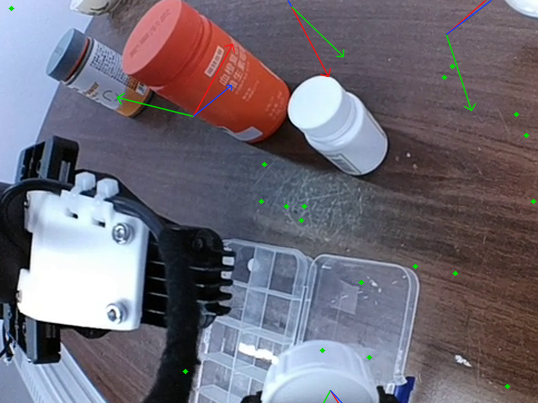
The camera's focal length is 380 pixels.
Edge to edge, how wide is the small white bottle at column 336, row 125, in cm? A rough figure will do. About 3 centimetres
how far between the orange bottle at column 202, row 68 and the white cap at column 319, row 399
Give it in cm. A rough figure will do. About 17 centimetres
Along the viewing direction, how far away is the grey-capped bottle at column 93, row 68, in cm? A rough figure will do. About 29 centimetres
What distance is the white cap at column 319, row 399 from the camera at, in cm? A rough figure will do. About 8 centimetres
